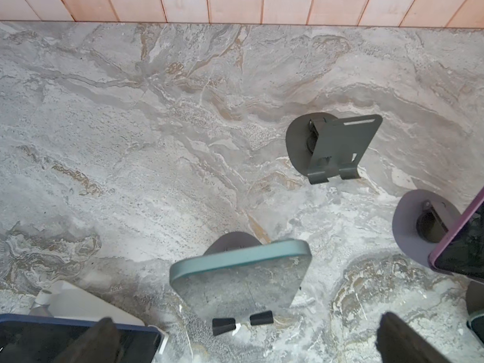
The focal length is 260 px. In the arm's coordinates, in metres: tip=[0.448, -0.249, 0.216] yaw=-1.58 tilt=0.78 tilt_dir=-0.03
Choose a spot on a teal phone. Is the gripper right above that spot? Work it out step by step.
Teal phone: pixel (240, 282)
Going straight down, the gripper lands at: (241, 305)
Error right in the image ≈ -0.001 m
Error up in the image ≈ 0.014 m
Image right, in the arm's axes = (cos(yaw), sin(yaw)) = (cos(-1.58), sin(-1.58)) = (-0.009, -1.000)
Image up, in the arm's axes = (-sin(yaw), cos(yaw)) = (1.000, -0.009)
Move = error right × image right + error up × image up = -0.001 × (-0.009, -1.000) + 0.014 × (1.000, -0.009) = (0.014, 0.001) m
New position = tip + move = (0.448, -0.249) + (0.014, 0.001) = (0.462, -0.248) m
Length of the move = √(0.014² + 0.001²) = 0.014 m
Lined up (within 0.02 m)? 0.014 < 0.02, so yes
